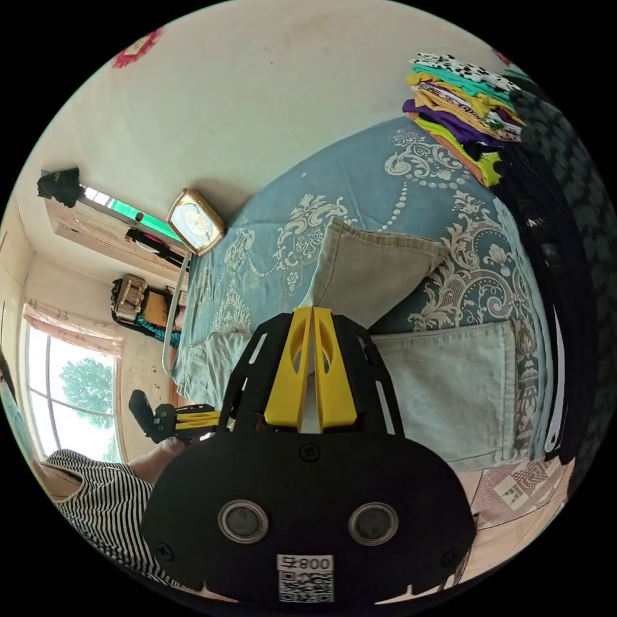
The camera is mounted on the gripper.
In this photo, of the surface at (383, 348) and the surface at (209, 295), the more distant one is the surface at (209, 295).
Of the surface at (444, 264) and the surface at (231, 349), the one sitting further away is the surface at (231, 349).
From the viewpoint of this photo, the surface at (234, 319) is 612 millimetres away.
